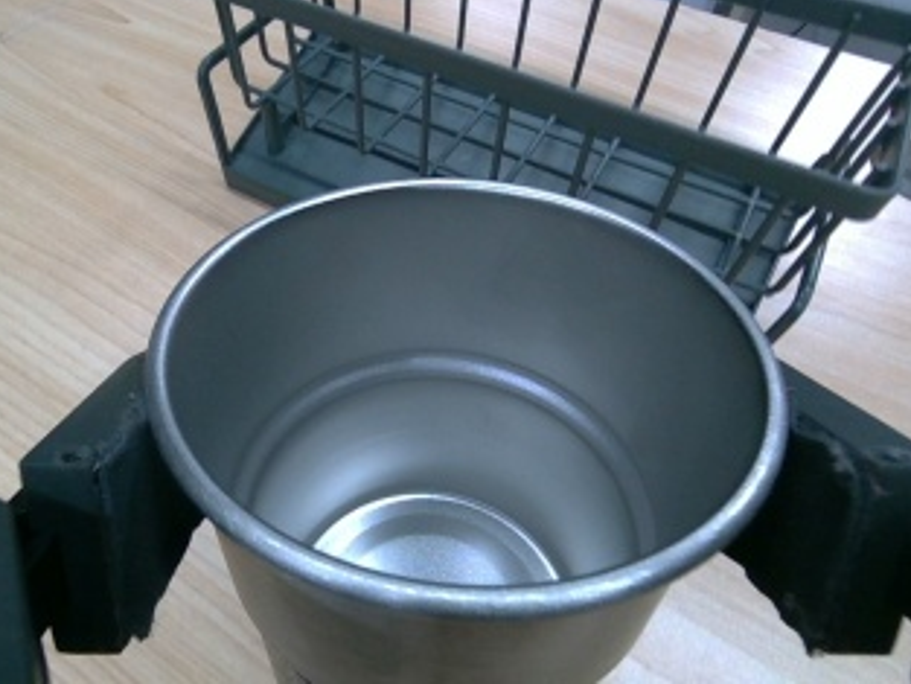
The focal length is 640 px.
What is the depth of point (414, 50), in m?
0.188
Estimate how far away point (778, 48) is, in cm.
36.2
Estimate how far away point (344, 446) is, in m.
0.120
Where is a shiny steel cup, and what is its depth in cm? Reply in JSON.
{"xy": [467, 403], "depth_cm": 12.0}
